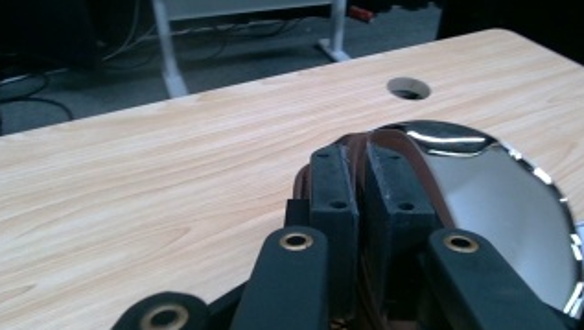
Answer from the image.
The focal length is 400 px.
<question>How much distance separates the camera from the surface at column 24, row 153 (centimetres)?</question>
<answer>35.3 centimeters</answer>
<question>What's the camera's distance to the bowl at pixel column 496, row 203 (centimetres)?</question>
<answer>19.5 centimeters</answer>
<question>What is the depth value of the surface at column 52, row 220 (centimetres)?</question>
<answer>29.9 centimeters</answer>
